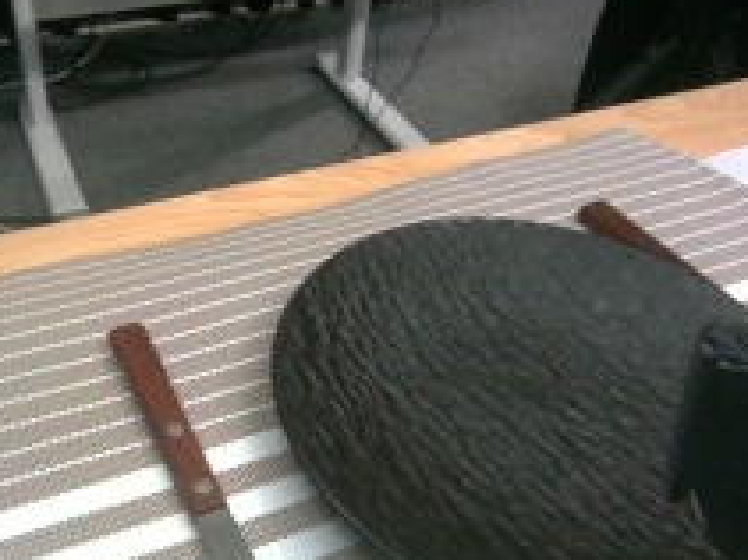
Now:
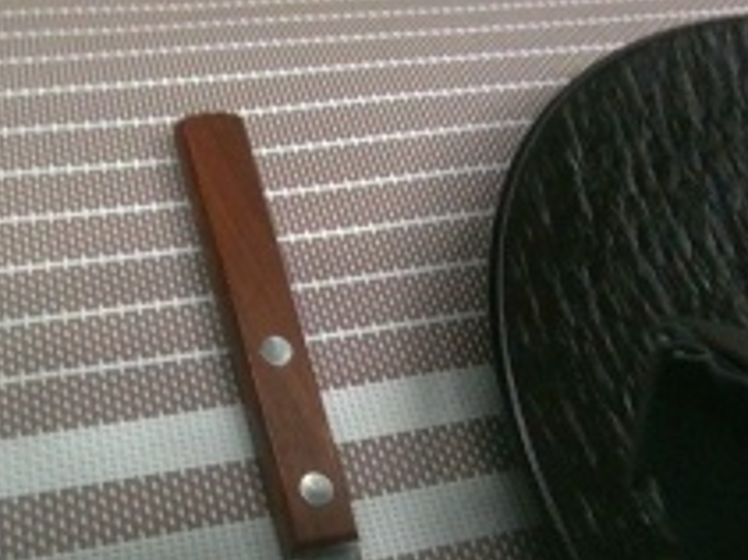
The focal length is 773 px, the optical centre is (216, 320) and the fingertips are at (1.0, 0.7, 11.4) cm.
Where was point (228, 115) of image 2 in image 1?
[136, 323]
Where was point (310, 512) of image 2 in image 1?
[202, 497]
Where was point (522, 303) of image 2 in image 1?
[290, 382]
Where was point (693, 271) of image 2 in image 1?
[390, 357]
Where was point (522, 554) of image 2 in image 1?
[317, 507]
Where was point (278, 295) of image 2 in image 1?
[174, 405]
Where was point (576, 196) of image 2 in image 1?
[318, 330]
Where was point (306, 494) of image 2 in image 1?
[198, 489]
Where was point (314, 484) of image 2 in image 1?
[202, 484]
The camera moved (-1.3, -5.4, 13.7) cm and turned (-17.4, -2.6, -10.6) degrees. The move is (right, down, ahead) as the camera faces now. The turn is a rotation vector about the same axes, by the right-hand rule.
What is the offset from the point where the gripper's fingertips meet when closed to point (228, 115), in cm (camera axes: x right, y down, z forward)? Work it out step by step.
In image 1: (136, 323)
Lens distortion: small
With the camera's turn undone = (136, 323) rotated by (17.4, 2.6, 10.6) degrees = (192, 70)
Shift in y = 70 - 115 = -45 px
Pixels from centre = 70 - 320 = -250 px
Depth = (focal length * move down - pixels from centre * move ahead) / shift = (773 * (-5.4) - (-250) * 13.7) / (-45) = (-4174.2 - (-3425)) / (-45) = -749.2 / (-45) = 16.6 cm
Right of the camera = (x - centre x) * depth / focal length = (228 - 216) * 16.6 / 773 = 0.3 cm
Down from the camera = (y - centre y) * depth / focal length = (115 - 320) * 16.6 / 773 = -4.4 cm
Offset = (right, down, depth) - fingertips = (0.3, -4.4, 16.6) - (1.0, 0.7, 11.4) = (-0.7, -5.1, 5.2) cm
Between the fingers? no
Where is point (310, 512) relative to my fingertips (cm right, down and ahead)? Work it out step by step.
In image 1: (202, 497)
Lens distortion: small
With the camera's turn undone = (202, 497) rotated by (17.4, 2.6, 10.6) degrees = (227, 258)
Shift in y = 258 - 512 = -254 px
Pixels from centre = 258 - 320 = -62 px
Depth = (focal length * move down - pixels from centre * move ahead) / shift = (773 * (-5.4) - (-62) * 13.7) / (-254) = (-4174.2 - (-849.4)) / (-254) = -3324.8 / (-254) = 13.1 cm
Right of the camera = (x - centre x) * depth / focal length = (310 - 216) * 13.1 / 773 = 1.6 cm
Down from the camera = (y - centre y) * depth / focal length = (512 - 320) * 13.1 / 773 = 3.3 cm
Offset = (right, down, depth) - fingertips = (1.6, 3.3, 13.1) - (1.0, 0.7, 11.4) = (0.6, 2.6, 1.7) cm
Between the fingers? no
